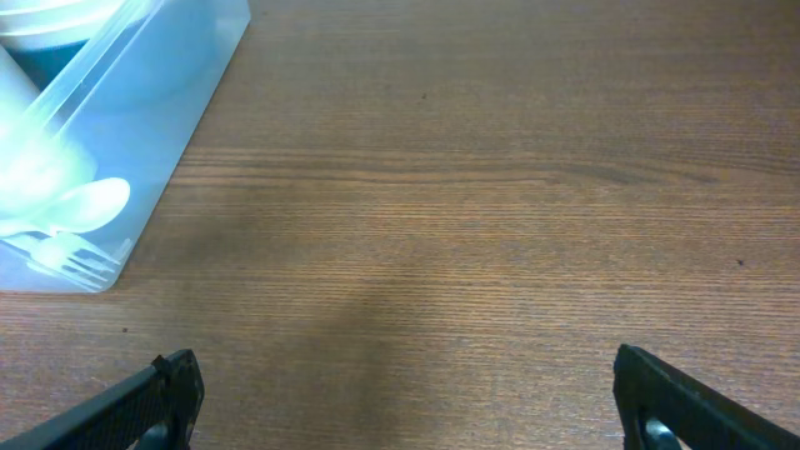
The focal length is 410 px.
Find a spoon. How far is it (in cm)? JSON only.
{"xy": [81, 211], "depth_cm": 20.7}
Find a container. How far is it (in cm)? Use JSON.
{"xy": [106, 125], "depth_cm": 21.6}
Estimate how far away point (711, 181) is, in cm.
25.2
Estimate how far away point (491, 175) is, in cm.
26.5
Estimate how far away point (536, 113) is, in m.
0.296
